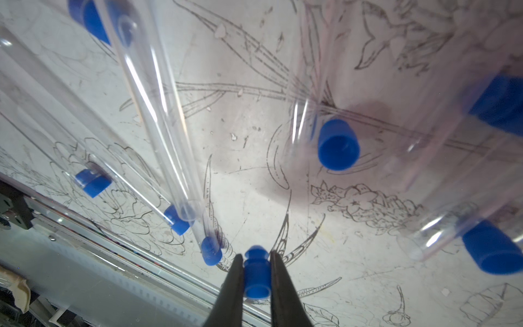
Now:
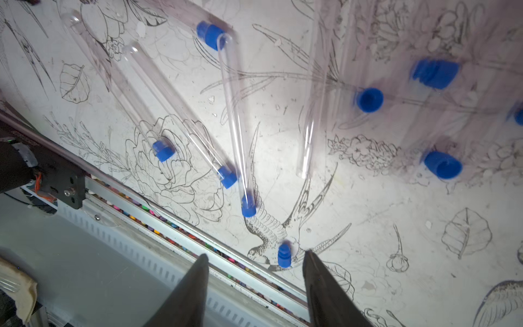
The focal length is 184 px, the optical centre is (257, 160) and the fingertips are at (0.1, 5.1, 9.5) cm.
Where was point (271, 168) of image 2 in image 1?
[234, 210]
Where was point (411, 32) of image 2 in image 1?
[483, 15]
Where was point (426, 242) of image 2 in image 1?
[438, 307]
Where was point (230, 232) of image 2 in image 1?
[197, 266]
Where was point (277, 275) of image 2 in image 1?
[255, 307]
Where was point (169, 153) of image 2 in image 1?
[104, 184]
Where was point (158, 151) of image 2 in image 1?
[86, 183]
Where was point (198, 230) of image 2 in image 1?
[163, 260]
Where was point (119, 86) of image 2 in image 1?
[9, 95]
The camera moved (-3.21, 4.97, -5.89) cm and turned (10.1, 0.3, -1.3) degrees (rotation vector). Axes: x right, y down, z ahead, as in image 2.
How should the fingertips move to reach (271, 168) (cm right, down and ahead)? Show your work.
In image 1: (234, 210)
Lens distortion: small
Without the rotation = (234, 210) rotated by (-10.1, -0.3, 1.3) degrees = (230, 246)
Disparity in y = 246 - 168 = 78 px
Pixels from centre = 246 - 160 = 86 px
Depth = (focal length · move down - pixels from centre · move ahead) / disparity = (184 · 4.97 - 86 · (-5.89)) / 78 = (914.48 - (-506.54)) / 78 = 1421.02 / 78 = 18.2 cm
Right of the camera = (x - centre x) · depth / focal length = (271 - 257) · 18.2 / 184 = 1.4 cm
Down from the camera = (y - centre y) · depth / focal length = (168 - 160) · 18.2 / 184 = 0.8 cm
From the fingertips = (right, down, depth) - fingertips = (1.4, 0.8, 18.2) - (0.1, 5.1, 9.5) = (1.3, -4.3, 8.7) cm
Between the fingers? no
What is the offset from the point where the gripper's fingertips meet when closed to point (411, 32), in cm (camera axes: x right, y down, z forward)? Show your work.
In image 1: (483, 15)
Lens distortion: small
Without the rotation = (483, 15) rotated by (-10.1, -0.3, 1.3) degrees = (459, 67)
Disparity in x = 459 - 411 = 48 px
Pixels from centre = 459 - 257 = 202 px
Depth = (focal length · move right - pixels from centre · move ahead) / disparity = (184 · (-3.21) - 202 · (-5.89)) / 48 = (-590.64 - (-1189.78)) / 48 = 599.14 / 48 = 12.5 cm
Right of the camera ≈ 10.5 cm
Down from the camera ≈ -8.1 cm
From the fingertips = (right, down, depth) - fingertips = (10.5, -8.1, 12.5) - (0.1, 5.1, 9.5) = (10.4, -13.2, 3.0) cm
Between the fingers? no
